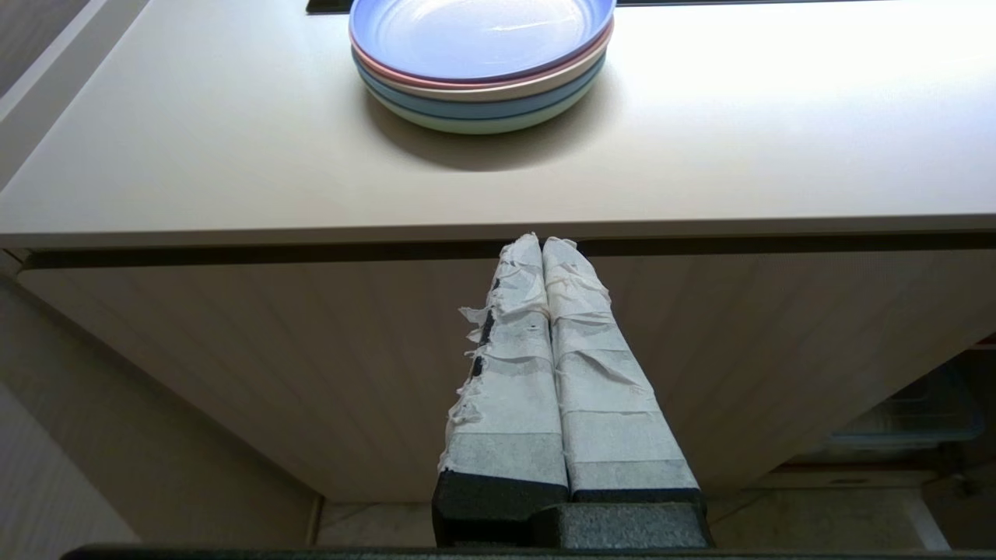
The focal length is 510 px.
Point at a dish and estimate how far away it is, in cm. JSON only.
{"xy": [437, 40], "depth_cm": 36.2}
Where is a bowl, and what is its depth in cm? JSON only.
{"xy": [513, 123], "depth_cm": 33.6}
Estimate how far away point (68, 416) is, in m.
0.437
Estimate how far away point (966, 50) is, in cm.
38.6
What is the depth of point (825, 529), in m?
1.042
